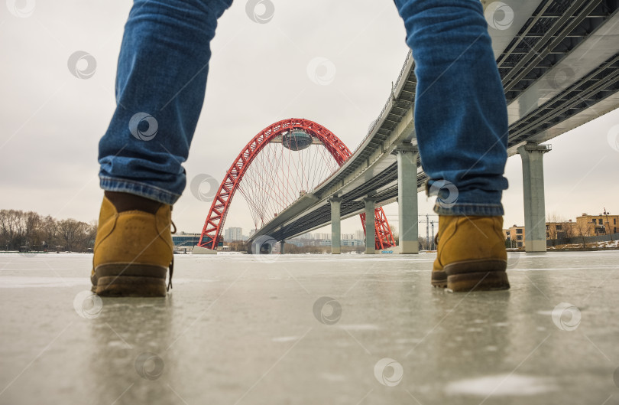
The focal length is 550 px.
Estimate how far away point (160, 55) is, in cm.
75.2
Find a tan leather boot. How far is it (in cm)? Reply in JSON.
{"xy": [132, 252], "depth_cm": 73.0}
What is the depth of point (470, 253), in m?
0.747
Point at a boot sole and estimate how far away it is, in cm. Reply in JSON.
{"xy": [130, 280], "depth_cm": 72.8}
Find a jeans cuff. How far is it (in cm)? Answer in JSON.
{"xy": [137, 189], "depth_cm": 73.6}
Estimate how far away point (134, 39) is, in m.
0.752
